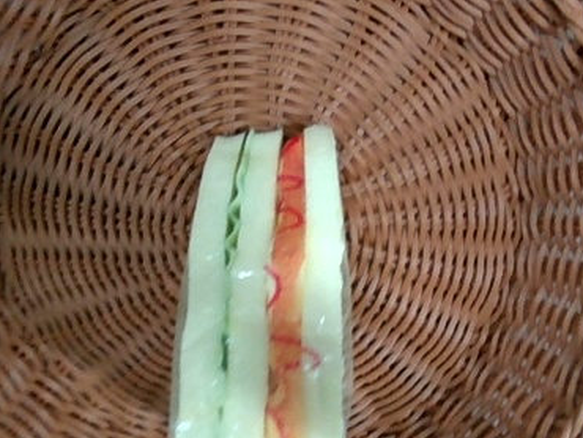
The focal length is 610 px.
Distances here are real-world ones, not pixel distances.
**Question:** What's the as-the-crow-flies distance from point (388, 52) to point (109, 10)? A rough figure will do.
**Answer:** Approximately 11 centimetres

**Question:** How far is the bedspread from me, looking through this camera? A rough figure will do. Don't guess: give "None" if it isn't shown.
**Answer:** None

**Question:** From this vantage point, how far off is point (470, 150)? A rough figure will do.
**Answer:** Approximately 24 centimetres

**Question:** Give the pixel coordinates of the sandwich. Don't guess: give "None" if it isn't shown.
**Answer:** (265, 372)

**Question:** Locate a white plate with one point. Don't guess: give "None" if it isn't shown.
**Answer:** None

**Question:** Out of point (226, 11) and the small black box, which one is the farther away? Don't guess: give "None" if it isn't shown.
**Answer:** None

